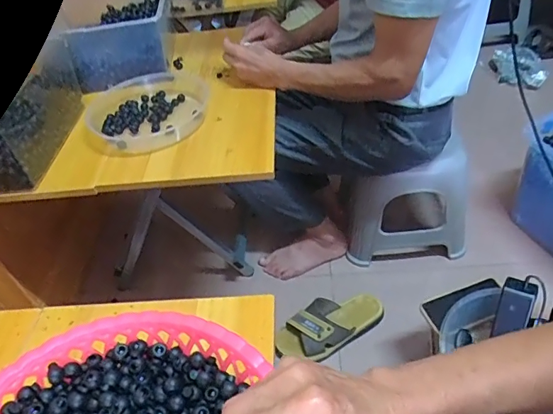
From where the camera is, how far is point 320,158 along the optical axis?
93.2 centimetres

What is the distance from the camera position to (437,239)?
111.7 cm

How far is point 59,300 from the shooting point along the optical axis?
121.9 centimetres

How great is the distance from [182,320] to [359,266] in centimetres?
82.7

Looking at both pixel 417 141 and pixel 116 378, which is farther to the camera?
pixel 417 141

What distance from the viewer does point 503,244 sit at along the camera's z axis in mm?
1120

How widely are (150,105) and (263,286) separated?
1.837ft

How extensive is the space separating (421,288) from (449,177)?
1.109ft

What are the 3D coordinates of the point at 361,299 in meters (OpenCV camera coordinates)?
(0.201, 0.220, 1.052)

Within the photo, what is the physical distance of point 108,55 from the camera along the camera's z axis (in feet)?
3.030

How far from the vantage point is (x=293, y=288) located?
1.188 meters

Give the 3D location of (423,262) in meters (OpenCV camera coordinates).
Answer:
(0.384, 0.145, 1.157)

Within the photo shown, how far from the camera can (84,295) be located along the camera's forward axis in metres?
1.238

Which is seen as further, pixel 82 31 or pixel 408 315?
pixel 408 315

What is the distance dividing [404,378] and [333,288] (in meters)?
0.891

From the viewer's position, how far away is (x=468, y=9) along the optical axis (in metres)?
0.752

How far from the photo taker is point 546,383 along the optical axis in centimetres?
31.9

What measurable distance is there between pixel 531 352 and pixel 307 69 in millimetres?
624

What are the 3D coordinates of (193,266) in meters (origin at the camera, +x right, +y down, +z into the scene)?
(-0.232, 0.168, 1.246)

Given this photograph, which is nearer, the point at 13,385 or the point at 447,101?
the point at 13,385

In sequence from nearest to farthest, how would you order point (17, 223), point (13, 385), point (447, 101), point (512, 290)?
point (13, 385) → point (512, 290) → point (447, 101) → point (17, 223)

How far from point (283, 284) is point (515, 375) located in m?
0.882

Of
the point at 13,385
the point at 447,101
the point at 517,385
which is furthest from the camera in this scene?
the point at 447,101
